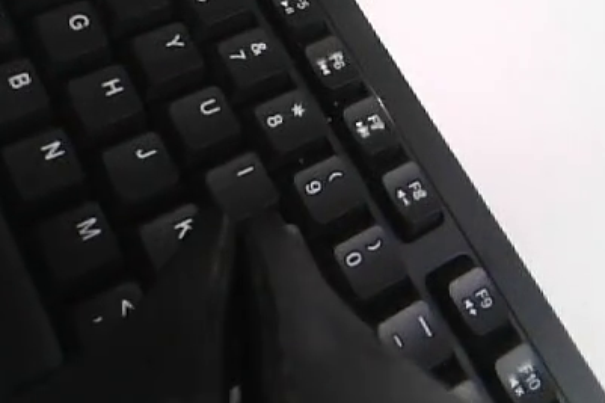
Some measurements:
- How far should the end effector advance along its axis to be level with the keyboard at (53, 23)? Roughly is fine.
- around 7 cm
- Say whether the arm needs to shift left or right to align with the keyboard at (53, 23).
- left
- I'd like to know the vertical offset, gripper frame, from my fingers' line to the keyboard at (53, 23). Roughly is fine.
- up by 3 cm
